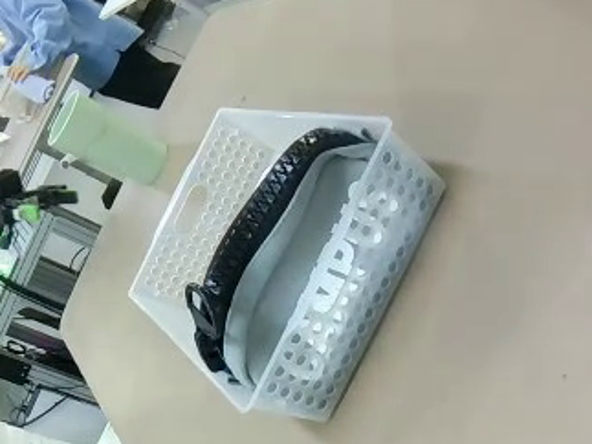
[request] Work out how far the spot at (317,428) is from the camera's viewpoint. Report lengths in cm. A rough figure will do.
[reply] 46 centimeters, roughly.
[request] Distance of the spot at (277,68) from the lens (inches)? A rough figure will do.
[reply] Close to 31 inches.
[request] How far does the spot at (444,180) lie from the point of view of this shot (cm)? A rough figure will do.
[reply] Its depth is about 47 centimeters.
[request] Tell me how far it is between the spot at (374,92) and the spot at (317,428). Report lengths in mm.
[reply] Looks like 305 millimeters.
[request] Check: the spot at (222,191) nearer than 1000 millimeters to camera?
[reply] yes
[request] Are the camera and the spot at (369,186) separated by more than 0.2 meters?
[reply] yes
